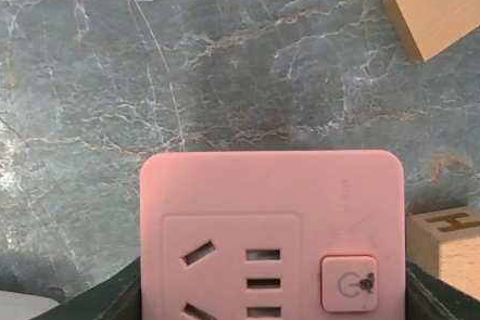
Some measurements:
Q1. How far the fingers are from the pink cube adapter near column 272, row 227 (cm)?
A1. 5.0

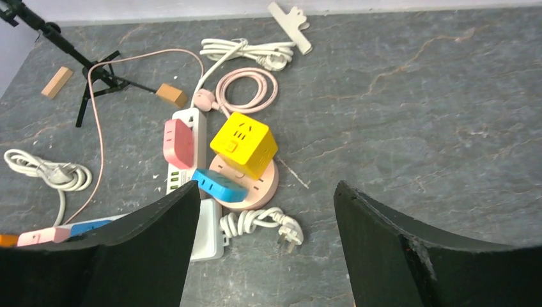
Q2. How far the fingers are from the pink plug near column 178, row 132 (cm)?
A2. 27.1

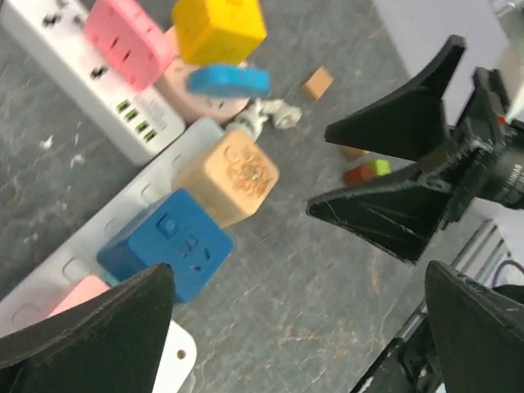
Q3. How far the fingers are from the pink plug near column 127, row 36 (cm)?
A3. 26.9

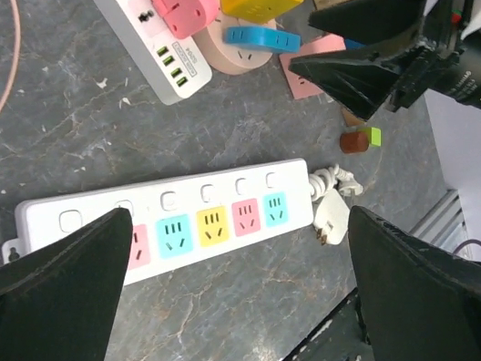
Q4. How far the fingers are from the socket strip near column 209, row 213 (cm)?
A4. 22.2

